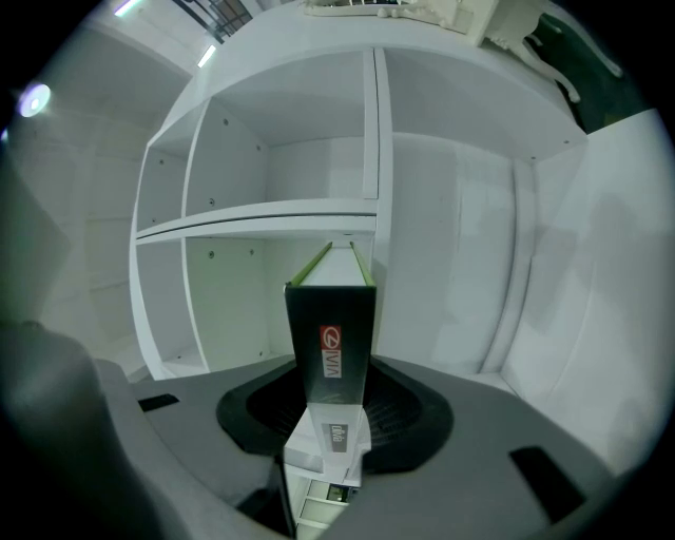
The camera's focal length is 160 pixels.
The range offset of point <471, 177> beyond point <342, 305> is 24.9 centimetres.
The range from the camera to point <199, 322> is 24.2 centimetres.
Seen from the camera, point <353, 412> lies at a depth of 9.3 centimetres.
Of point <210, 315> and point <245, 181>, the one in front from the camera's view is point <210, 315>.
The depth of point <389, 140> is 13.8 centimetres.
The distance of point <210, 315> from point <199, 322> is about 2.7 centimetres.
